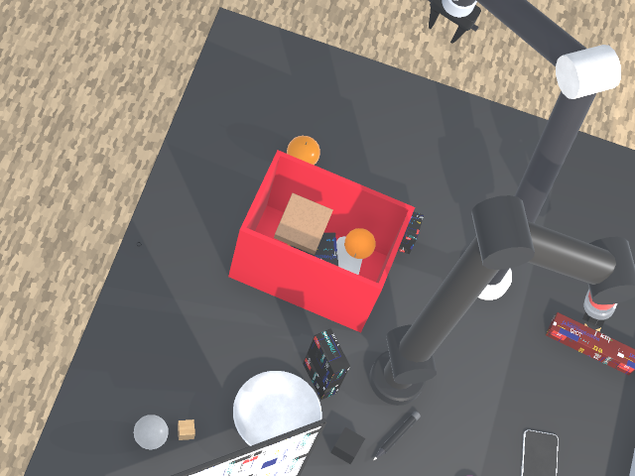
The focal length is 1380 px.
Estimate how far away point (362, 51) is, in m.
4.042
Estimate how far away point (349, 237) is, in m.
2.820
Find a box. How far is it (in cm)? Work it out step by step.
Pixel: (303, 223)
Edge pixels: (293, 246), (312, 201)
Size in pixels = sqrt((312 - 293)^2 + (246 - 201)^2) = 49 px
Physical size: about 9.9 cm
Depth = focal length * physical size / size in pixels = 1380 * 9.9 / 49 = 278.8 cm
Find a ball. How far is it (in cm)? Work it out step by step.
Pixel: (151, 431)
Edge pixels: (134, 431), (168, 431)
Size in pixels = 168 - 134 = 34 px
Physical size: about 6.4 cm
Depth = focal length * physical size / size in pixels = 1380 * 6.4 / 34 = 259.8 cm
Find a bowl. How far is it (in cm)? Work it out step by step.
Pixel: (274, 406)
Edge pixels: (233, 417), (311, 388)
Size in pixels = sqrt((311 - 233)^2 + (417 - 388)^2) = 83 px
Physical size: about 16.9 cm
Depth = focal length * physical size / size in pixels = 1380 * 16.9 / 83 = 281.0 cm
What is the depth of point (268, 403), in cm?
276.8
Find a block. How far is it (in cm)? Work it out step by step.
Pixel: (347, 445)
Edge pixels: (340, 458), (355, 432)
Size in pixels = sqrt((355 - 340)^2 + (458 - 432)^2) = 30 px
Physical size: about 5.9 cm
Depth = focal length * physical size / size in pixels = 1380 * 5.9 / 30 = 271.4 cm
